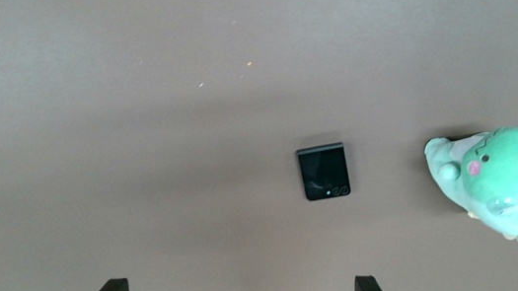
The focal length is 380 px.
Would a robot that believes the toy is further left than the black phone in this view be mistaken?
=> yes
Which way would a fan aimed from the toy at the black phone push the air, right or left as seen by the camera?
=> left
